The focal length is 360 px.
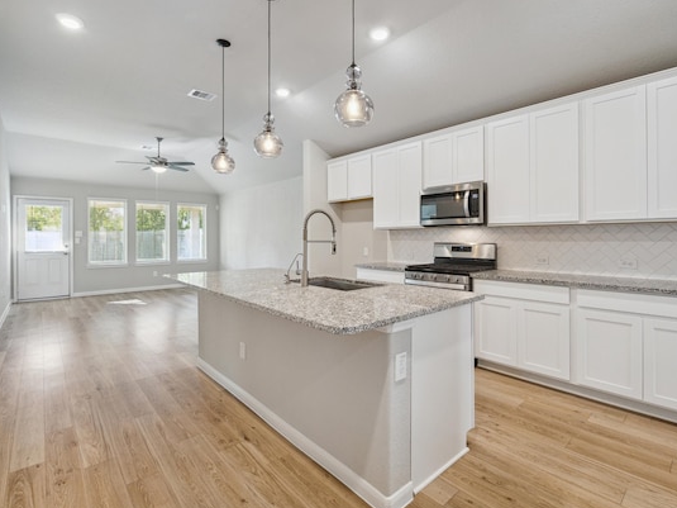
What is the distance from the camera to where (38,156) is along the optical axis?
6735 millimetres

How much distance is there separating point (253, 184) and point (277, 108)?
3.52 meters

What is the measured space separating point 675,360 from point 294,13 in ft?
12.1

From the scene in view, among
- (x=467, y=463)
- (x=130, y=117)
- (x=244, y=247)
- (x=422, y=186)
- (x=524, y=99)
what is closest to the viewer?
(x=467, y=463)

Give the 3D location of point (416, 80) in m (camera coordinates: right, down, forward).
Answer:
(0.79, -1.75, 3.58)

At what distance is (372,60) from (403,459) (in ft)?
11.1

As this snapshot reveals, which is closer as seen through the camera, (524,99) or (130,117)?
(524,99)

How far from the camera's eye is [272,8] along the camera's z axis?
9.01ft

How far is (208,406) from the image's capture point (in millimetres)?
2785

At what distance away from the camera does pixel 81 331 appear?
16.6 feet

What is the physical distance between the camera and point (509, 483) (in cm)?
187

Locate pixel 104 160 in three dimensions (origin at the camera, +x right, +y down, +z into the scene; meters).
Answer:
(-4.65, -1.87, 7.26)

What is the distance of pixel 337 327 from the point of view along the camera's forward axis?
139 centimetres

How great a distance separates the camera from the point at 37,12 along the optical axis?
2853mm

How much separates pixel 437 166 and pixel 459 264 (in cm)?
112

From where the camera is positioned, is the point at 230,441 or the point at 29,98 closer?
the point at 230,441

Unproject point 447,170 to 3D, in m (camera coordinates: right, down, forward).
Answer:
(1.19, -0.91, 3.88)

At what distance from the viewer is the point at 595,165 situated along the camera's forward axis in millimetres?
2852

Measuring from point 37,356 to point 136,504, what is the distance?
10.5ft

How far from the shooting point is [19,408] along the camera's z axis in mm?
2771

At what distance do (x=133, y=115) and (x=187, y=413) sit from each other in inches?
174

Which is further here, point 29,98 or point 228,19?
point 29,98

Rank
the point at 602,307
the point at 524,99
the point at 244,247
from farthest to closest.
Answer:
the point at 244,247, the point at 524,99, the point at 602,307
